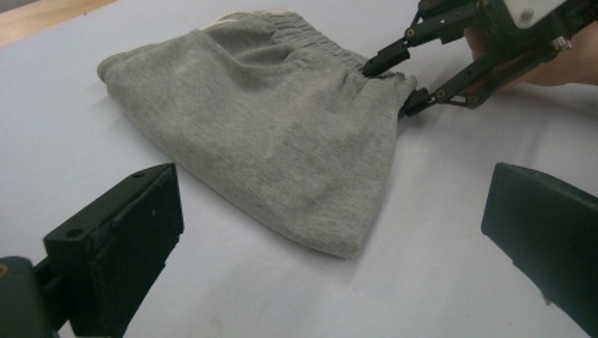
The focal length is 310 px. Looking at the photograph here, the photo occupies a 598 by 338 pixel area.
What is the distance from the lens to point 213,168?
0.632 feet

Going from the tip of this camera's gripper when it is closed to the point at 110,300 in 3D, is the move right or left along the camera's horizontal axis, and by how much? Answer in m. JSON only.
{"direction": "left", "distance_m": 0.047}

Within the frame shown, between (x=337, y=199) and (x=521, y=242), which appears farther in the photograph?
(x=337, y=199)

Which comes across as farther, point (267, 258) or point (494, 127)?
point (494, 127)

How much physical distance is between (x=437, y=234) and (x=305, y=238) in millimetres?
92

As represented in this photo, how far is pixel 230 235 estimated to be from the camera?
192mm

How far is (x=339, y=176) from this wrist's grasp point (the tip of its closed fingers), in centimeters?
8.6

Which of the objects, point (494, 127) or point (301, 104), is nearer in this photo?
point (301, 104)

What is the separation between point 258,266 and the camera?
0.596 feet

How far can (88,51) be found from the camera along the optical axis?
0.940ft

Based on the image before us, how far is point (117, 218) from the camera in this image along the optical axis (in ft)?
0.207

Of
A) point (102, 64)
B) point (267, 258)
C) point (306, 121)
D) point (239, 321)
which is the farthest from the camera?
point (102, 64)

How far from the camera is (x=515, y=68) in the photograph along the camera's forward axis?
0.697 feet

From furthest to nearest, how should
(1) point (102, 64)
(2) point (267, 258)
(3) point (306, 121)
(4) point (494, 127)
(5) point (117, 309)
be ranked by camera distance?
(4) point (494, 127) > (1) point (102, 64) > (3) point (306, 121) > (2) point (267, 258) > (5) point (117, 309)

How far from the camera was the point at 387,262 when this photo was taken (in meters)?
0.190

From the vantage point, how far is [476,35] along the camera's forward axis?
23.9cm

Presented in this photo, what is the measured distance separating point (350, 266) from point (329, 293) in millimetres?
21

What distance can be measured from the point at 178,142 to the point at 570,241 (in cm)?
19.4

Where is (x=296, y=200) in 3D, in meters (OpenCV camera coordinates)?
(-0.001, 0.019, 0.186)

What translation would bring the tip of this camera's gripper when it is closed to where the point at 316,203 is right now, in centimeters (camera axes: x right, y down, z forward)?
(0.1, 1.4, 7.6)

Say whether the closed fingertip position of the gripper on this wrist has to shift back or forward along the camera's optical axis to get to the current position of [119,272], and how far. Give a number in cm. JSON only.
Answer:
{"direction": "back", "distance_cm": 5.0}

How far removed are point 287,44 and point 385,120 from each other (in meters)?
0.107

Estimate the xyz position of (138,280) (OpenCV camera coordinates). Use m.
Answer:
(-0.037, 0.026, 0.070)

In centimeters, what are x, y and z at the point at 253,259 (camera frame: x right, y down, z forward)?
(-2.8, 5.5, 18.4)

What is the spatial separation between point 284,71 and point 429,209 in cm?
15.0

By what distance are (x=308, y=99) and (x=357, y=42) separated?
155 mm

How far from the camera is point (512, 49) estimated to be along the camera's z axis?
20.2 cm
